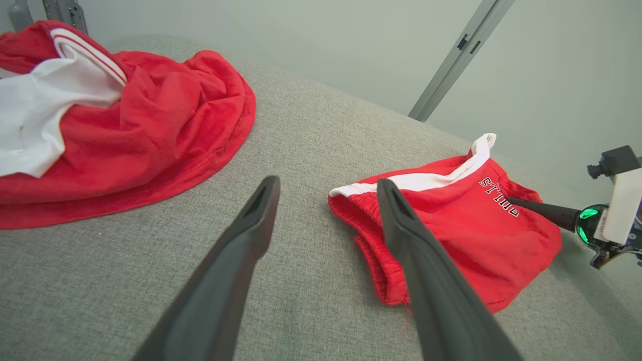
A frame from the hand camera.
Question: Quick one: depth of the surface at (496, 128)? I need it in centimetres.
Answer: 73 cm

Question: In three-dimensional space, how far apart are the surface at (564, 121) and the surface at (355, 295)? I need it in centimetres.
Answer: 90 cm

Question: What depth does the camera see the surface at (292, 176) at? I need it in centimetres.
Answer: 22 cm

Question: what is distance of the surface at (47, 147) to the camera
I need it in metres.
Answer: 0.13 m

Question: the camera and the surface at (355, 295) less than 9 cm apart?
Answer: no

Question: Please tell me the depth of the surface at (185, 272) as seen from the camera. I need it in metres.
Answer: 0.14 m

